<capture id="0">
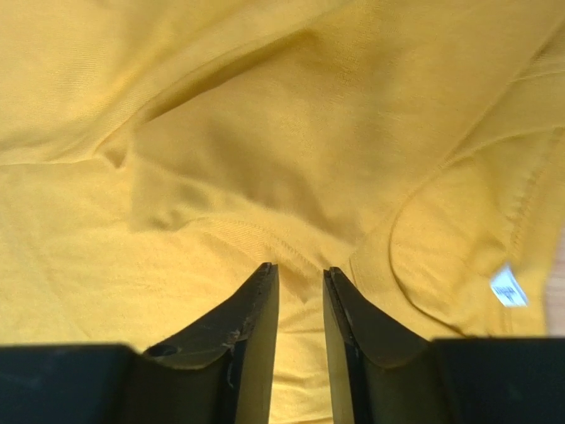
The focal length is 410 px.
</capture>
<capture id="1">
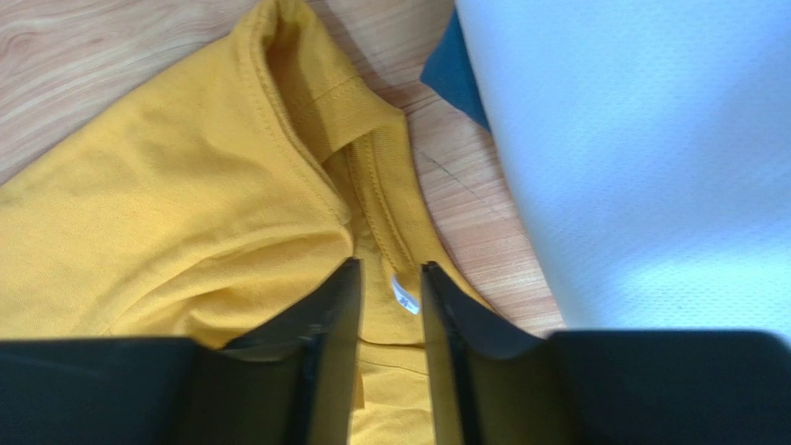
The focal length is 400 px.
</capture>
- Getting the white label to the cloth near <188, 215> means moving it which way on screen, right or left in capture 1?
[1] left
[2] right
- [1]
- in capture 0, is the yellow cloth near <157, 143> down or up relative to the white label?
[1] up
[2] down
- [1]
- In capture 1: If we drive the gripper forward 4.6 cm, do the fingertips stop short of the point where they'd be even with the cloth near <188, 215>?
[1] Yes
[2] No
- [2]
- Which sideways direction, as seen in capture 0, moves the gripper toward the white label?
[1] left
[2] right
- [2]
